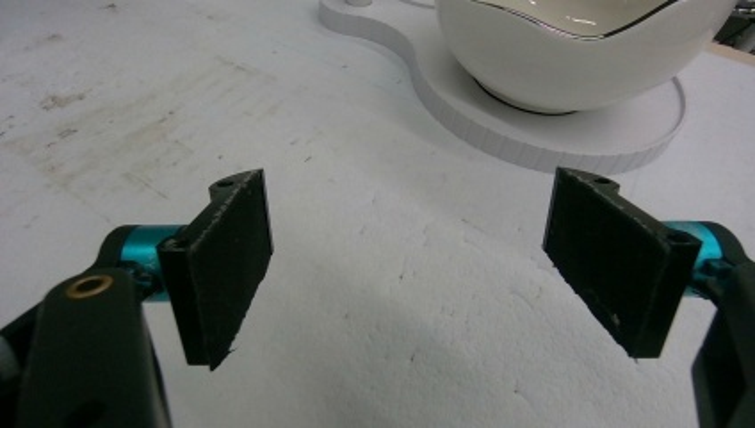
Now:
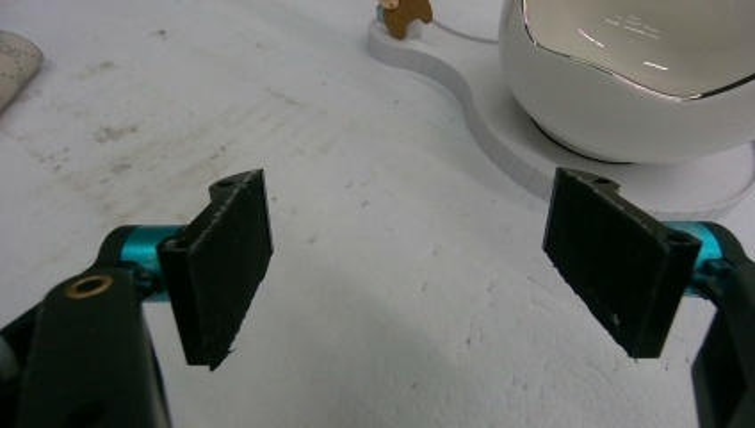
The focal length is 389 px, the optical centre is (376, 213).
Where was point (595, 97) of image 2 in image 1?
[515, 42]
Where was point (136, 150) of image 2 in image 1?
[83, 116]
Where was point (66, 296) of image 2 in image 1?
on the gripper
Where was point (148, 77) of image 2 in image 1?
[97, 48]
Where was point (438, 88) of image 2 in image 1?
[387, 53]
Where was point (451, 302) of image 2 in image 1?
[387, 242]
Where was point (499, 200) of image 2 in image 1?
[439, 152]
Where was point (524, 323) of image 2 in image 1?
[455, 259]
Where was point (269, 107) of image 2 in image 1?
[219, 74]
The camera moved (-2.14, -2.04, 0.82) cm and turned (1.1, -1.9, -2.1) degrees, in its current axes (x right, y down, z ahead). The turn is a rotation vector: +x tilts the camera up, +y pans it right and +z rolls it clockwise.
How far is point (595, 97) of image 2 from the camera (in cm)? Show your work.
In image 1: (515, 42)
Lens distortion: small
Corrected for the turn = (515, 42) rotated by (-1.1, 1.9, 2.1) degrees = (535, 54)
Shift in x = 535 − 595 = -60 px
Pixels from centre = 535 − 376 = 159 px
Depth = (focal length × move right − pixels from centre × move ahead) ÷ shift = (389 × (-2.14) − 159 × 0.82) ÷ (-60) = (-832.46 − 130.38) ÷ (-60) = -962.84 ÷ (-60) = 16.0 cm
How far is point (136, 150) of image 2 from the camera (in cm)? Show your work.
In image 1: (83, 116)
Lens distortion: small
Corrected for the turn = (83, 116) rotated by (-1.1, 1.9, 2.1) degrees = (108, 116)
Shift in y = 116 − 150 = -34 px
Pixels from centre = 116 − 213 = -97 px
Depth = (focal length × move down − pixels from centre × move ahead) ÷ shift = (389 × (-2.04) − (-97) × 0.82) ÷ (-34) = (-793.56 − (-79.54)) ÷ (-34) = -714.02 ÷ (-34) = 21.0 cm
